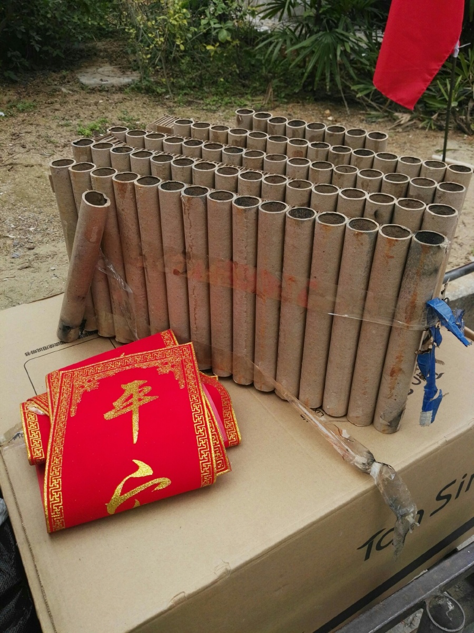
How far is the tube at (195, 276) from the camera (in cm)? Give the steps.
Opposite edges: (197, 185), (199, 367)
Real size ≈ 26.6 cm
Apparent size = √((199 − 197)² + (367 − 185)²) = 182 px
Focal length ≈ 510 px
Distance from the camera = focal length × real size / apparent size = 510 × 26.6 / 182 = 74.5 cm
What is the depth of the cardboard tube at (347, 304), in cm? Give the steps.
Opposite edges: (363, 218), (329, 415)
Real size ≈ 26.2 cm
Apparent size = √((363 − 329)² + (415 − 218)²) = 200 px
Distance from the camera = focal length × real size / apparent size = 510 × 26.2 / 200 = 66.8 cm
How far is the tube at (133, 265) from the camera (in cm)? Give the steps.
Opposite edges: (124, 172), (138, 338)
Real size ≈ 26.0 cm
Apparent size = √((138 − 124)² + (338 − 172)²) = 167 px
Distance from the camera = focal length × real size / apparent size = 510 × 26.0 / 167 = 79.4 cm
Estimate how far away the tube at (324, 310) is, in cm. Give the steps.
Opposite edges: (331, 211), (307, 405)
Real size ≈ 24.1 cm
Apparent size = √((331 − 307)² + (405 − 211)²) = 195 px
Distance from the camera = focal length × real size / apparent size = 510 × 24.1 / 195 = 63.0 cm
